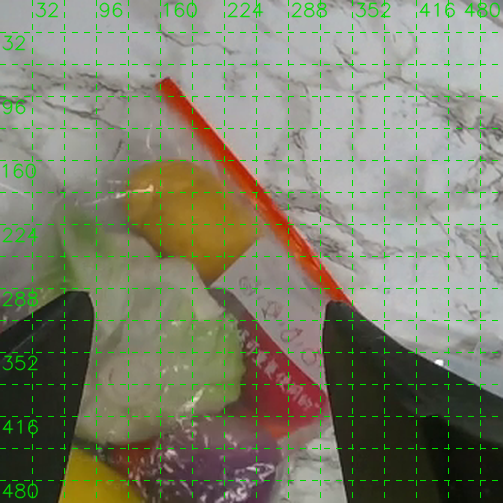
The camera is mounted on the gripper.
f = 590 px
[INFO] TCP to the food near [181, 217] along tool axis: 0.132 metres
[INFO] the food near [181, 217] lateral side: Left
